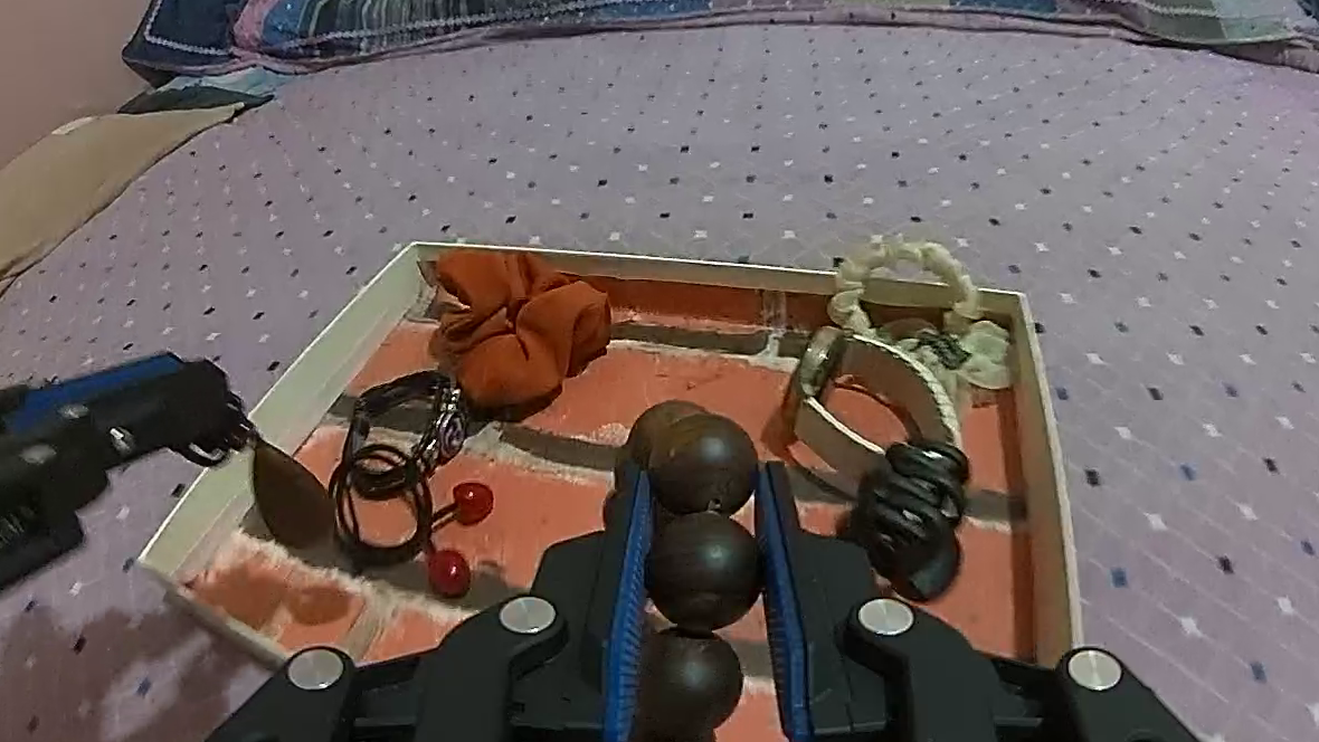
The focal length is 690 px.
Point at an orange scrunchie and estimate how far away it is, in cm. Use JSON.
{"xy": [530, 327], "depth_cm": 30.5}
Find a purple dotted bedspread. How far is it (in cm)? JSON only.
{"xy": [1269, 414], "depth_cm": 25.8}
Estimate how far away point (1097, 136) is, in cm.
52.4
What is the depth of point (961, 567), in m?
0.23
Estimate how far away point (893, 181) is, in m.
0.46
